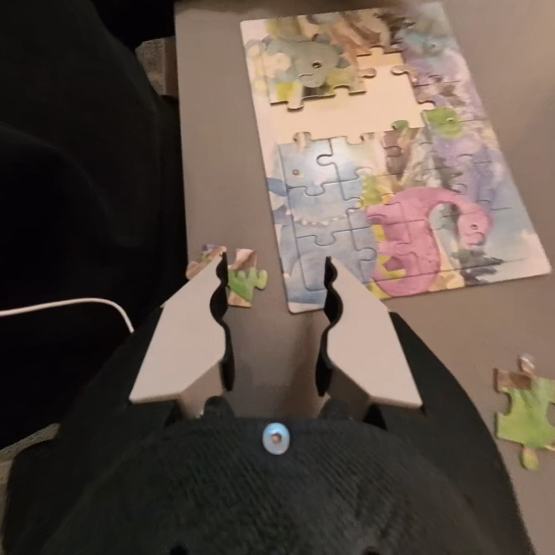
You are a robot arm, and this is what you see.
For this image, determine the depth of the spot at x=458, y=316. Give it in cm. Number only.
18.1
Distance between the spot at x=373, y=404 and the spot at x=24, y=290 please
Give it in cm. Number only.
17.4
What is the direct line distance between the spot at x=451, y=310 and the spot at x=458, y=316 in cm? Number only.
0.6
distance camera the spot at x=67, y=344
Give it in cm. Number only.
14.8
